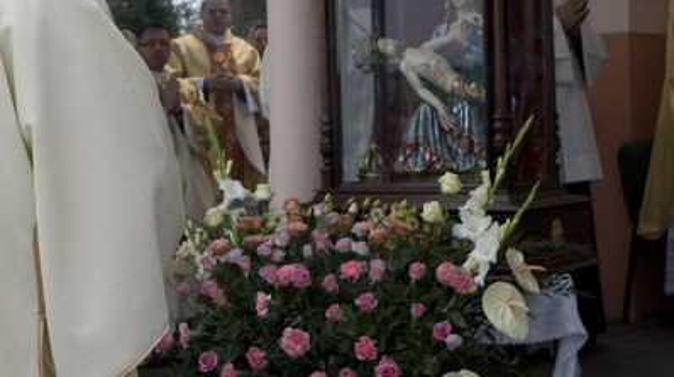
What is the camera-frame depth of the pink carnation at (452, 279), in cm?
521.9
